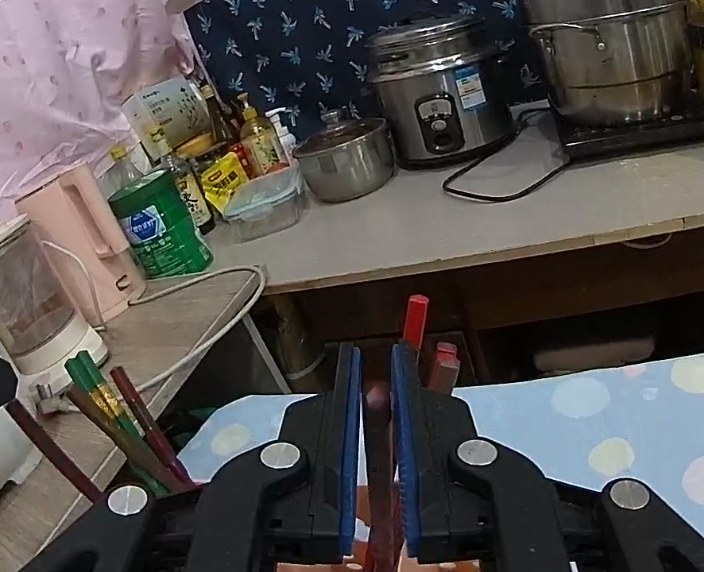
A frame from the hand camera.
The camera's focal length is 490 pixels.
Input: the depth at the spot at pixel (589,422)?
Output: about 353 millimeters
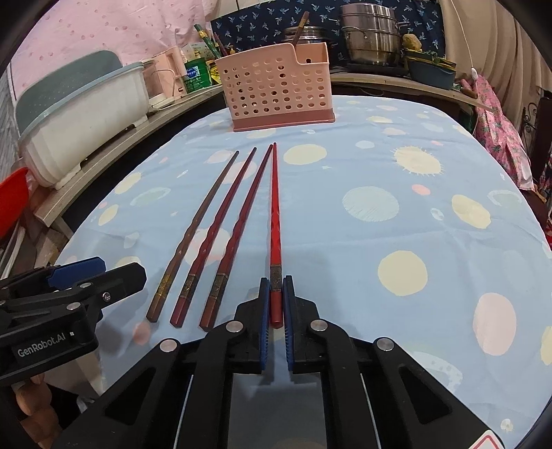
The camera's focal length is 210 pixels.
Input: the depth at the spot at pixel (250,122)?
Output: about 345 millimeters
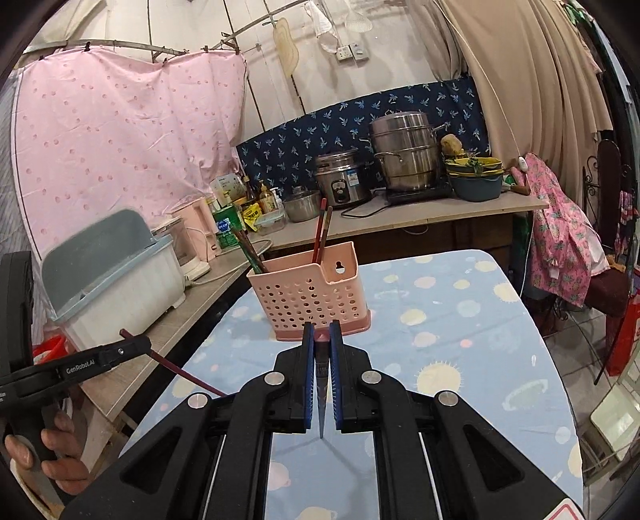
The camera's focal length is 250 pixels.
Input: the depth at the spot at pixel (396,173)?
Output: about 911 millimeters
